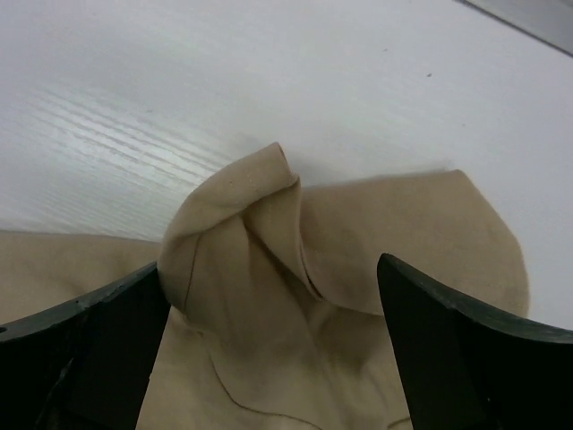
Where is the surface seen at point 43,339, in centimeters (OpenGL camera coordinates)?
(-4.9, -2.5, -7.0)

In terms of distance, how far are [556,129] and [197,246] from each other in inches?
7.03

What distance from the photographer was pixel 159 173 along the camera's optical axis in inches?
6.31

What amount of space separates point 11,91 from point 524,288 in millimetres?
251

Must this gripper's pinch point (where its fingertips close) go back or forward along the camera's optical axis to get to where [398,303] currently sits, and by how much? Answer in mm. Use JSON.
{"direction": "back", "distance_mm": 25}

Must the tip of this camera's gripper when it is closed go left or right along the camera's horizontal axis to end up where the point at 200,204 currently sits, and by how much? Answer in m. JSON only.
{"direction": "left", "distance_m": 0.029}

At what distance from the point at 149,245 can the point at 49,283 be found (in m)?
0.047

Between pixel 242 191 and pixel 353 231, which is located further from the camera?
pixel 353 231

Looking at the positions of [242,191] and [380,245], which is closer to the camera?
[242,191]

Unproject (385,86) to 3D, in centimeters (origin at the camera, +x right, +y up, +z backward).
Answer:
(4.5, 6.1, -16.3)

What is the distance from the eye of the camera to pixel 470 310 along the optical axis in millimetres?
86

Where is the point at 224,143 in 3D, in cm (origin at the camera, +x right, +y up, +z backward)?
(-2.9, 3.4, -16.1)

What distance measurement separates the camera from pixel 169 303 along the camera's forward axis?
0.141 m

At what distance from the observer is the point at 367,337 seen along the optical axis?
0.530ft

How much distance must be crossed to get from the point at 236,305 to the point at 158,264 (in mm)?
38

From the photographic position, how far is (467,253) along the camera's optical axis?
0.538ft

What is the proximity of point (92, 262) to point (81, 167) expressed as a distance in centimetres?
4.3

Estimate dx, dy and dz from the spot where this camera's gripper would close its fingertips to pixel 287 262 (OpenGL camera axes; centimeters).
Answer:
(0.5, 0.0, -0.3)

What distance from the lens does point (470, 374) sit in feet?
0.246

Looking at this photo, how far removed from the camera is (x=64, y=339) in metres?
0.076

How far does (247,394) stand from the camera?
0.158 m

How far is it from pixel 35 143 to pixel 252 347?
0.132 metres

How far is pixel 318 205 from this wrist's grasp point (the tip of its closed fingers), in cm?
3.2

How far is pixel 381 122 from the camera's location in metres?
0.165

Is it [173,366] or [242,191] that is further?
[173,366]
